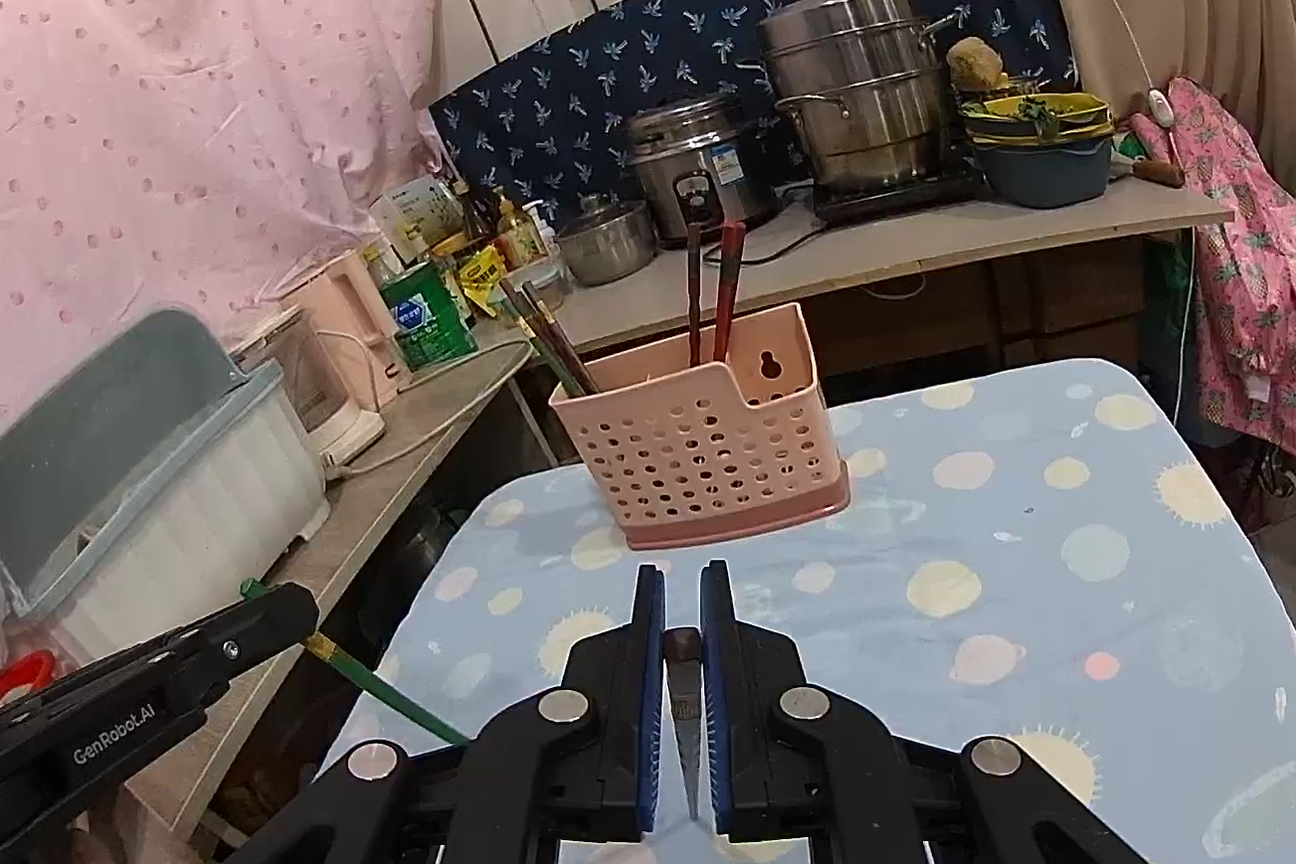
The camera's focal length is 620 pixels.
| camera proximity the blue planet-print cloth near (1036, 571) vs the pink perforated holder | blue planet-print cloth |
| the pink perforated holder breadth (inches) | 7.1 |
